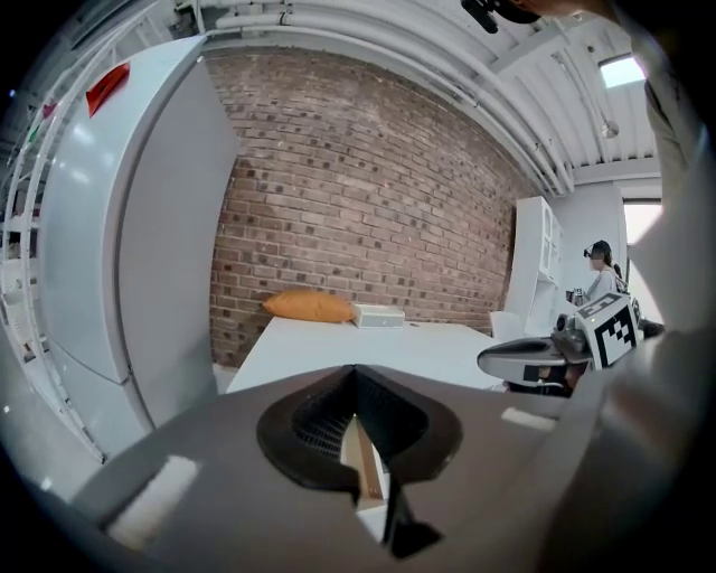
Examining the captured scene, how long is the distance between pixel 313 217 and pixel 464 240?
103.8 centimetres

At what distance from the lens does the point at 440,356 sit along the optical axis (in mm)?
584

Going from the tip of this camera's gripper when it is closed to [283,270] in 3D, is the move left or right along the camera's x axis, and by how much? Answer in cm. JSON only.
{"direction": "left", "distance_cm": 36.2}

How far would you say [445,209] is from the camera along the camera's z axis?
3.277ft

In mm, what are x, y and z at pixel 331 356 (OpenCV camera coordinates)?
(-72, 214, 477)

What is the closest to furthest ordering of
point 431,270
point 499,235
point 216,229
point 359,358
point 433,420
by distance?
point 433,420
point 359,358
point 216,229
point 431,270
point 499,235

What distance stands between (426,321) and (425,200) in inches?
30.97

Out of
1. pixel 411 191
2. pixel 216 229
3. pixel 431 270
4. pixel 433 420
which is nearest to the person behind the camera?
pixel 433 420

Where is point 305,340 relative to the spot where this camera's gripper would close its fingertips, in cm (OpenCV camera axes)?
(-17.5, 13.6, 42.8)

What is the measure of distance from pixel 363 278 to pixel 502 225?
1.43m

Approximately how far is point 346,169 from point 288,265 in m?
0.59

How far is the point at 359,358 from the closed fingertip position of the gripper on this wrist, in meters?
0.42

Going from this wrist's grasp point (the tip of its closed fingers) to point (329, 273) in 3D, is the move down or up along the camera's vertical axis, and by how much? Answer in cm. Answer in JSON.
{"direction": "up", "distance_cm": 10.9}

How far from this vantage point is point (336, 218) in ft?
2.69

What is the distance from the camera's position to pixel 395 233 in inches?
36.23

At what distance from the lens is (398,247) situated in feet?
3.08

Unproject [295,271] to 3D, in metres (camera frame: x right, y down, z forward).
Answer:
(-0.296, -0.065, 0.805)

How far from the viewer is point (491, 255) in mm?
1198

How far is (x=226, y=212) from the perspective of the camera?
26.19 inches

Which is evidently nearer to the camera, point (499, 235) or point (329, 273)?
point (329, 273)

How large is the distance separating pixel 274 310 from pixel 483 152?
2.00 metres

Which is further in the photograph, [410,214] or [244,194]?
[410,214]

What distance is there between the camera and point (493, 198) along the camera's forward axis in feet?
3.74

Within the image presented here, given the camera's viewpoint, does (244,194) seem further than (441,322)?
No

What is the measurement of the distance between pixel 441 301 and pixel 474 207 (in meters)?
0.78

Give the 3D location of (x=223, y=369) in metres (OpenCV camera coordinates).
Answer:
(-0.739, 0.476, 0.738)

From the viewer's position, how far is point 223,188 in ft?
1.88
